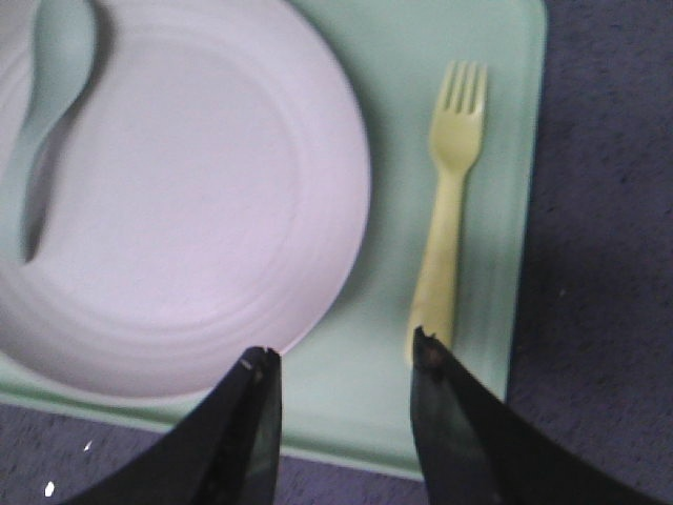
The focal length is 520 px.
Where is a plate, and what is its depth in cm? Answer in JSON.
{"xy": [206, 170], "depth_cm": 27.6}
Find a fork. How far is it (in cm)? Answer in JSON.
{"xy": [456, 128], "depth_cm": 26.5}
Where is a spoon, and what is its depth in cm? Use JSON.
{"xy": [64, 36], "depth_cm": 27.7}
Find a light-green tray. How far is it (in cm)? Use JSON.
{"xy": [347, 376], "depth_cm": 27.1}
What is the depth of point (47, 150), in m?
0.283
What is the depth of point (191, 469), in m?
0.069
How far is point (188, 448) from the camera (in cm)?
7.4
